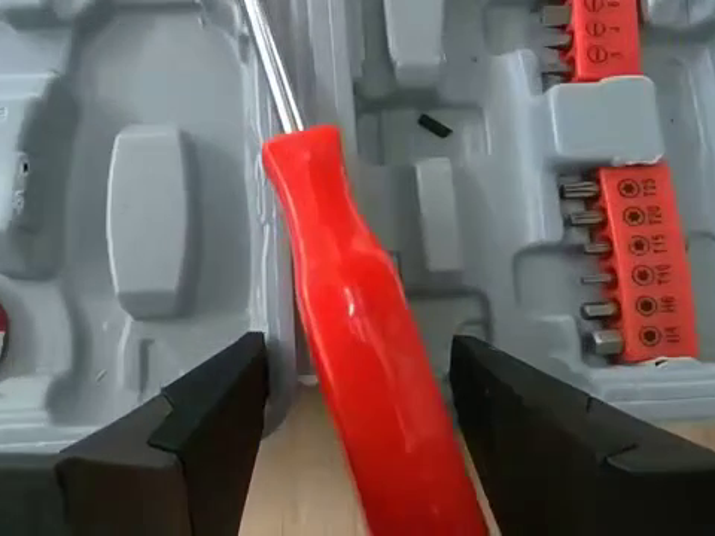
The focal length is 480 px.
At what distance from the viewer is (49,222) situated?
11.6cm

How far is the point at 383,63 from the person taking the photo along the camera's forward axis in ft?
0.418

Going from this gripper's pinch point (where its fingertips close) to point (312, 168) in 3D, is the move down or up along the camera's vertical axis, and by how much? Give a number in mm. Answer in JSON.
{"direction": "up", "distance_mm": 39}

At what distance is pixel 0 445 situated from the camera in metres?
0.098

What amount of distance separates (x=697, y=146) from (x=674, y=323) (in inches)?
2.17

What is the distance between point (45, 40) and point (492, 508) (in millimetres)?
162

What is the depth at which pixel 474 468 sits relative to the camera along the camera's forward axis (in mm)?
96

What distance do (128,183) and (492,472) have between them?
4.13 inches

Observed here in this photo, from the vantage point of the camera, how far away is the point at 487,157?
0.127m

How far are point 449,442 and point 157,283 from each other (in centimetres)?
7.7

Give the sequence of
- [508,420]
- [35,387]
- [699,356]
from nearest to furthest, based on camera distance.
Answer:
[508,420] → [35,387] → [699,356]

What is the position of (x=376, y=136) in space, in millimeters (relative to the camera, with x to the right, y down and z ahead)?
(5, -35, 129)

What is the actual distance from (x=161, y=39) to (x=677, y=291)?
150 mm

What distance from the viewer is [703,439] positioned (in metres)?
0.136

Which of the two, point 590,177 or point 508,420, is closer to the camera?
point 508,420

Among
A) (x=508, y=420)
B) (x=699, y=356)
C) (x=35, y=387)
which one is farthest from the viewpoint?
(x=699, y=356)

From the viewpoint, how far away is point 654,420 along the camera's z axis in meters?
0.114

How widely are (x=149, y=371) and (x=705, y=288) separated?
0.477 feet

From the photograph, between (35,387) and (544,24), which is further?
(544,24)

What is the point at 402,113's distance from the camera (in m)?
0.130

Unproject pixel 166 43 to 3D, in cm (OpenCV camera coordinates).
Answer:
(-5.3, -6.3, 13.0)

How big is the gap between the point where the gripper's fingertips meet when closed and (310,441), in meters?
0.031

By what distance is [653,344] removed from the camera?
0.398 feet

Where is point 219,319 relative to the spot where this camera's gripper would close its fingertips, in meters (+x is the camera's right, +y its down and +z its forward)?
(-0.035, -0.007, 0.008)

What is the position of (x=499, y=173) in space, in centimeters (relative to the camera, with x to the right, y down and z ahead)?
(3.6, -2.4, 12.7)

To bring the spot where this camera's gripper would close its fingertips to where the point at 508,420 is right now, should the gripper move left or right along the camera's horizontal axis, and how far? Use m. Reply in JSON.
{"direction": "right", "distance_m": 0.025}

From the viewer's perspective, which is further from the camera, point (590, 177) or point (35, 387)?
point (590, 177)
